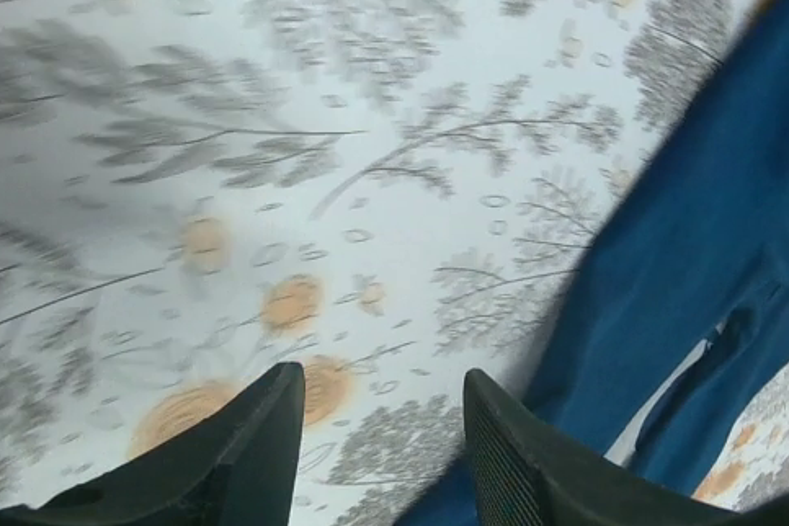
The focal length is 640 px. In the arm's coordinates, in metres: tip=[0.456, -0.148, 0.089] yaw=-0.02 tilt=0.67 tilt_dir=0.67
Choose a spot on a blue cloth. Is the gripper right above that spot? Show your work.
Blue cloth: pixel (783, 180)
Where the gripper would land: (269, 273)
Gap right in the image ~ 0.237 m
Gap up in the image ~ 0.001 m
Image right, in the arm's axes = (cos(yaw), sin(yaw)) = (cos(-0.02), sin(-0.02)) = (1.000, -0.020)
Image up, in the arm's axes = (-sin(yaw), cos(yaw)) = (0.020, 1.000)
Move = gap right * image right + gap up * image up = 0.237 * (1.000, -0.020) + 0.001 * (0.020, 1.000) = (0.237, -0.004) m
Goal = tip + move = (0.456, -0.148) + (0.237, -0.004) = (0.693, -0.152) m
Length of the move = sqrt(0.237**2 + (-0.004)**2) = 0.237 m
Lined up (within 0.02 m)? 0.237 >= 0.02, so no
